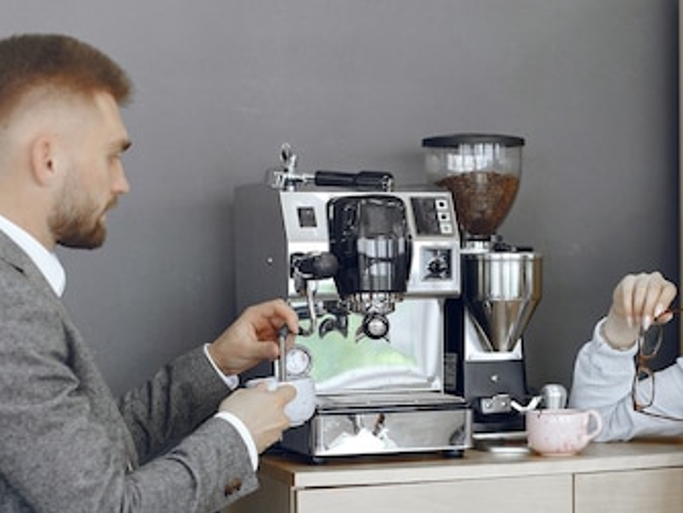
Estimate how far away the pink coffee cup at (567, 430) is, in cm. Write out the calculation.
Opposite edges: (526, 431), (599, 431)
Actual size ≈ 11.4 cm
Size in pixels = 599 − 526 = 73 px
Focal length ≈ 1440 px
Distance from the camera = focal length × actual size / size in pixels = 1440 × 11.4 / 73 = 224.9 cm
